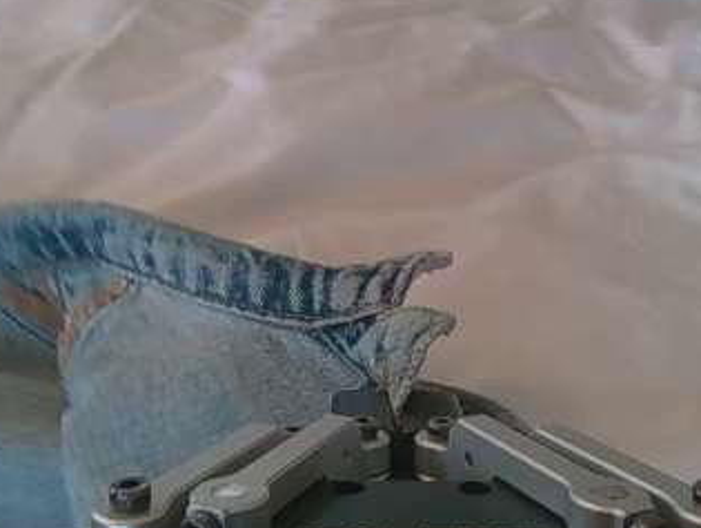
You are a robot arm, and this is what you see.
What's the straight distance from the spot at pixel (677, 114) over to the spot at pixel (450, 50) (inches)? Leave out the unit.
6.3
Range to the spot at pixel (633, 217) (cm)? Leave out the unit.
42.9
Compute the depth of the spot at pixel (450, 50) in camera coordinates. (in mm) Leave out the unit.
600
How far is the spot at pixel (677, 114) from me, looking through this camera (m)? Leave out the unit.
0.529
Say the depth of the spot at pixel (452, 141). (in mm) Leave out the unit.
489
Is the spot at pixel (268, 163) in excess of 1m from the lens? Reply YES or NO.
NO
